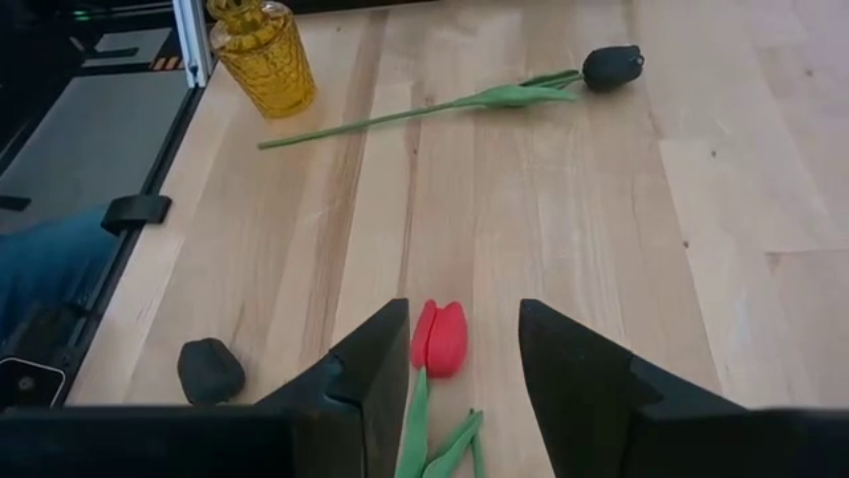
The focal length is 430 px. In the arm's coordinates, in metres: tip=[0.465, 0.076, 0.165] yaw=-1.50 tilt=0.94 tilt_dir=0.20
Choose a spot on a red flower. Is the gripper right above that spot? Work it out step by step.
Red flower: pixel (441, 336)
Spot straight below the gripper: (497, 427)
Gap right in the image ≈ -0.027 m
Gap up in the image ≈ 0.046 m
Image right, in the arm's axes = (cos(yaw), sin(yaw)) = (cos(-1.50), sin(-1.50)) = (0.071, -0.997)
Image up, in the arm's axes = (-sin(yaw), cos(yaw)) = (0.997, 0.071)
Move = gap right × image right + gap up × image up = -0.027 × (0.071, -0.997) + 0.046 × (0.997, 0.071) = (0.044, 0.030) m
New position = tip + move = (0.465, 0.076) + (0.044, 0.030) = (0.509, 0.106) m
Length of the move = √(0.044² + 0.030²) = 0.053 m
Lined up (within 0.02 m)? 0.053 ≥ 0.02, so no
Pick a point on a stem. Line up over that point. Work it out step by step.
Stem: pixel (361, 125)
Spot straight below the gripper: (497, 427)
Gap right in the image ≈ -0.097 m
Gap up in the image ≈ 0.252 m
Image right, in the arm's axes = (cos(yaw), sin(yaw)) = (cos(-1.50), sin(-1.50)) = (0.071, -0.997)
Image up, in the arm's axes = (-sin(yaw), cos(yaw)) = (0.997, 0.071)
Move = gap right × image right + gap up × image up = -0.097 × (0.071, -0.997) + 0.252 × (0.997, 0.071) = (0.244, 0.115) m
New position = tip + move = (0.465, 0.076) + (0.244, 0.115) = (0.709, 0.191) m
Length of the move = √(0.244² + 0.115²) = 0.270 m
Lined up before moving (within 0.02 m)? 0.270 ≥ 0.02, so no
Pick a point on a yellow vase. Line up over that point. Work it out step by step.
Yellow vase: pixel (255, 39)
Spot straight below the gripper: (497, 427)
Gap right in the image ≈ -0.165 m
Gap up in the image ≈ 0.281 m
Image right, in the arm's axes = (cos(yaw), sin(yaw)) = (cos(-1.50), sin(-1.50)) = (0.071, -0.997)
Image up, in the arm's axes = (-sin(yaw), cos(yaw)) = (0.997, 0.071)
Move = gap right × image right + gap up × image up = -0.165 × (0.071, -0.997) + 0.281 × (0.997, 0.071) = (0.268, 0.184) m
New position = tip + move = (0.465, 0.076) + (0.268, 0.184) = (0.733, 0.260) m
Length of the move = √(0.268² + 0.184²) = 0.325 m
Lined up before moving (within 0.02 m)? 0.325 ≥ 0.02, so no
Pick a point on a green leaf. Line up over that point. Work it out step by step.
Green leaf: pixel (511, 94)
Spot straight below the gripper: (497, 427)
Gap right in the image ≈ 0.035 m
Gap up in the image ≈ 0.251 m
Image right, in the arm's axes = (cos(yaw), sin(yaw)) = (cos(-1.50), sin(-1.50)) = (0.071, -0.997)
Image up, in the arm's axes = (-sin(yaw), cos(yaw)) = (0.997, 0.071)
Move = gap right × image right + gap up × image up = 0.035 × (0.071, -0.997) + 0.251 × (0.997, 0.071) = (0.253, -0.017) m
New position = tip + move = (0.465, 0.076) + (0.253, -0.017) = (0.718, 0.059) m
Length of the move = √(0.253² + (-0.017)²) = 0.254 m
Lined up before moving (within 0.02 m)? 0.254 ≥ 0.02, so no
